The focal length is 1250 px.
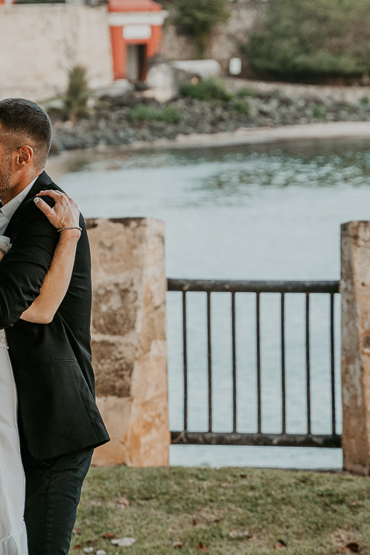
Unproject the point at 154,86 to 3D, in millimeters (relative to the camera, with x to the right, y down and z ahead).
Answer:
(-1447, -9056, 59052)

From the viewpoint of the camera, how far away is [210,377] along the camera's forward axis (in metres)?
6.49

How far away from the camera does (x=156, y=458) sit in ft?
19.7

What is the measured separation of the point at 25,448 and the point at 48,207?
512 mm

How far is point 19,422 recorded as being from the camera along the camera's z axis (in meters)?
2.63

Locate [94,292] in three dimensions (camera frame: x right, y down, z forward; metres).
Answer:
(-0.42, 0.07, 5.84)

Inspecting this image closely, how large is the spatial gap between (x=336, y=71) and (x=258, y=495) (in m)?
58.9

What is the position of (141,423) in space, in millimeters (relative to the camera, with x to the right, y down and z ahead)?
(-209, 690, 5931)

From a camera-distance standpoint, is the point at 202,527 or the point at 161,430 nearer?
the point at 202,527

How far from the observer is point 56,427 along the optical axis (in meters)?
2.60

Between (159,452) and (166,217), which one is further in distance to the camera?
(166,217)

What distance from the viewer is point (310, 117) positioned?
2314 inches

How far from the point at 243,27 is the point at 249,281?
59.3 metres

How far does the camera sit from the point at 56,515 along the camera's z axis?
2.63m

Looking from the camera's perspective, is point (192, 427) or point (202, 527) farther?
point (192, 427)

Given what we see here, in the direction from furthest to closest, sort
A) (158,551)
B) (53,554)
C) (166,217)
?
(166,217) → (158,551) → (53,554)

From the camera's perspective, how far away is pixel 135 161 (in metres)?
46.7

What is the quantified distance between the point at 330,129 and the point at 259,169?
41.9 ft

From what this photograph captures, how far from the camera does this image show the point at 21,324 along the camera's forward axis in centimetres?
261

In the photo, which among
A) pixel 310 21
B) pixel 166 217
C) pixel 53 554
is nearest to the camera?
pixel 53 554

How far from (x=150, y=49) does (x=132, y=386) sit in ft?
187

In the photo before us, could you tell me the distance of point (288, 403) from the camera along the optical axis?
42.0 ft

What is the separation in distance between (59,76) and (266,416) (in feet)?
144
